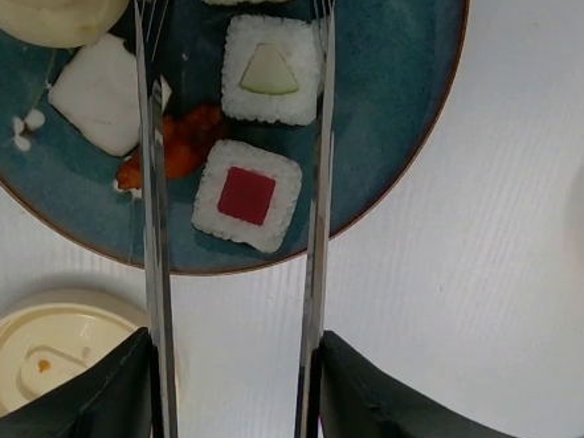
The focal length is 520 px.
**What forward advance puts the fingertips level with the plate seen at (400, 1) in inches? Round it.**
5 inches.

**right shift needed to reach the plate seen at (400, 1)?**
Yes.

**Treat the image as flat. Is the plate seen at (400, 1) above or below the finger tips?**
Above.

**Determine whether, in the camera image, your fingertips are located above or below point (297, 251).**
Below.

